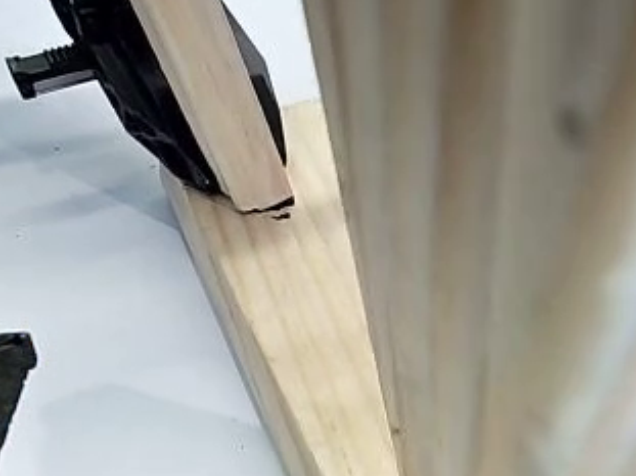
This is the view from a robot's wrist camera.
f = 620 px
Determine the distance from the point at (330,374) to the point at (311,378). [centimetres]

Approximately 0.5 centimetres.

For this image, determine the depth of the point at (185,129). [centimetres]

Roughly 21.1 centimetres.

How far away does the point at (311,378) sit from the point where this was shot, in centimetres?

Somewhere near 16.0 centimetres.

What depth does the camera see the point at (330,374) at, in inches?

I'd say 6.4 inches.

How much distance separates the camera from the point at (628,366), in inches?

2.4 inches from the camera.

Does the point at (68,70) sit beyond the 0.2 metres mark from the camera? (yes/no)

yes

